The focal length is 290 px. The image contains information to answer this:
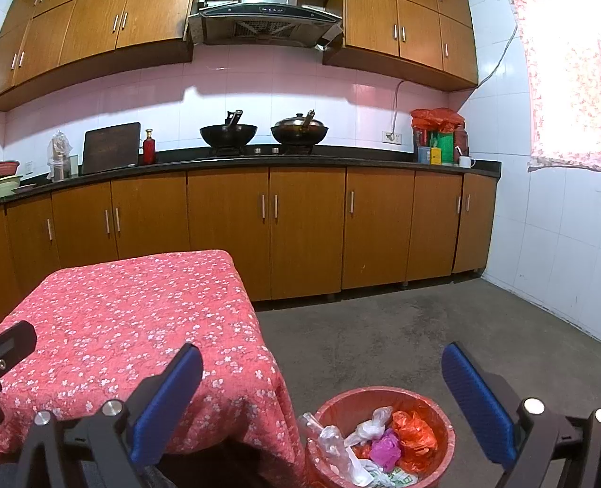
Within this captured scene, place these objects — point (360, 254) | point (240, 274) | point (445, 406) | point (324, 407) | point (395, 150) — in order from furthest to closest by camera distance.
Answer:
point (395, 150)
point (360, 254)
point (240, 274)
point (445, 406)
point (324, 407)

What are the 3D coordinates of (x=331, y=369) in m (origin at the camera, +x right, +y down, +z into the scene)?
(0.110, 0.469, 1.017)

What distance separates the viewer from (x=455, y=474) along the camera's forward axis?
495 mm

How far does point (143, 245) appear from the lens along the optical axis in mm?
1220

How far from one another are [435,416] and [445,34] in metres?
2.283

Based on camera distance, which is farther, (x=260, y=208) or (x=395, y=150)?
(x=395, y=150)

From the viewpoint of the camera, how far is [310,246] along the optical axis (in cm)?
143.8

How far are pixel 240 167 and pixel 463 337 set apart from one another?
1.289 meters

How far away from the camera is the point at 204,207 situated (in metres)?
1.262

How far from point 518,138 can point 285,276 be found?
1.735 metres

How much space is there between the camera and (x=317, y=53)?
1.718m

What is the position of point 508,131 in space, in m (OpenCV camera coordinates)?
(1.383, -0.802, 1.489)

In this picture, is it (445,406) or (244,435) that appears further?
(445,406)

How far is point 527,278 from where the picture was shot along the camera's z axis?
1.431 meters

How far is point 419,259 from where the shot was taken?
1.628 meters

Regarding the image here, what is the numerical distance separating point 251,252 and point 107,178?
2.620 feet

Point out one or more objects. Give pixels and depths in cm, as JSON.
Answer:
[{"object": "table", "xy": [127, 326], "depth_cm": 38.5}, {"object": "red waste basket", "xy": [439, 471], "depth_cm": 32.9}]

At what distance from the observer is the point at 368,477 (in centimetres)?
41.0
